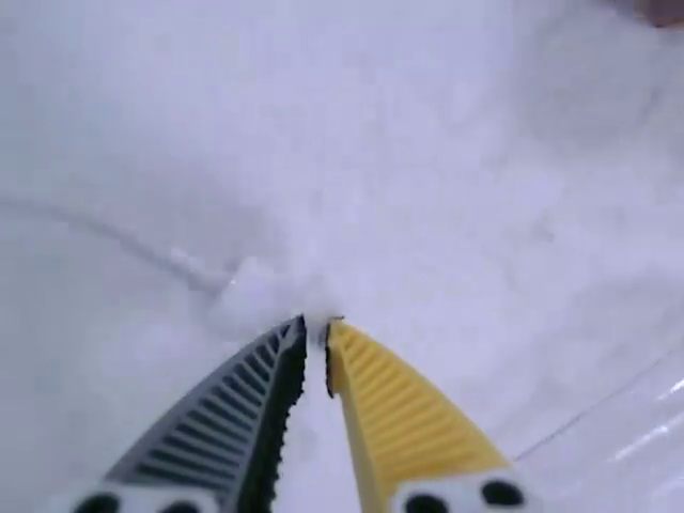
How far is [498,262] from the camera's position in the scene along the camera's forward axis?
0.145 meters

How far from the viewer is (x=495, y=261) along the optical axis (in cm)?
14.5

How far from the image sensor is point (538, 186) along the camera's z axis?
0.138 metres

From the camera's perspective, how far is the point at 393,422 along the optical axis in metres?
0.094

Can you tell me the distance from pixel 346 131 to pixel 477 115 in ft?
0.118

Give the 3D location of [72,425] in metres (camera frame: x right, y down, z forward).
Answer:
(-0.093, 0.058, 0.166)

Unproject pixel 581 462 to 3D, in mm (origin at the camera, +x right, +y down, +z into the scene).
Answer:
(83, 71, 168)

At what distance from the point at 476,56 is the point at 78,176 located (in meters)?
0.117

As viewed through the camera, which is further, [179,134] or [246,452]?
[179,134]

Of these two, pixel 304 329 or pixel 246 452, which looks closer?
pixel 246 452

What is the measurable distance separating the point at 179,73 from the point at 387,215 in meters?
0.070

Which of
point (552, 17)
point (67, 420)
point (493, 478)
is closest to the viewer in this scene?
point (493, 478)

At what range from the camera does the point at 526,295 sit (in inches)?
5.80

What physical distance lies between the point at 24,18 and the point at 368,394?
0.134 m

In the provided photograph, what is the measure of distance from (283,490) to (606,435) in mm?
114

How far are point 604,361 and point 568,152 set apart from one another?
0.222 feet

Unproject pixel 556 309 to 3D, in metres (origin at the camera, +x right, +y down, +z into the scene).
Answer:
(0.065, 0.016, 0.148)

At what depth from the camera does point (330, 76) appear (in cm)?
13.1

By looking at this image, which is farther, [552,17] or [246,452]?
[552,17]

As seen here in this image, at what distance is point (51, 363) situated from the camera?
15.9 cm

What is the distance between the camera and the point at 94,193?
0.143 meters

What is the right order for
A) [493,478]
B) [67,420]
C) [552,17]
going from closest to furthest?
[493,478] → [552,17] → [67,420]

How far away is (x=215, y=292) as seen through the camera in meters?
0.151
